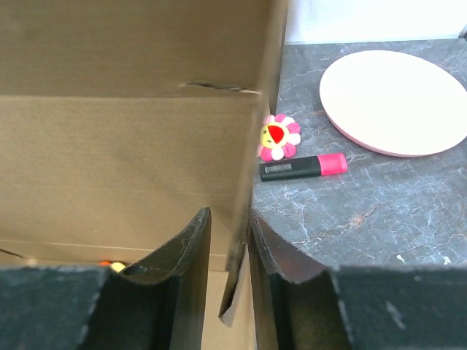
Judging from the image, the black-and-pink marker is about 10.6 cm long.
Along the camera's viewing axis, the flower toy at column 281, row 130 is 37.2 cm out.
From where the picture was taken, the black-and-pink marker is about 34.6 cm away.
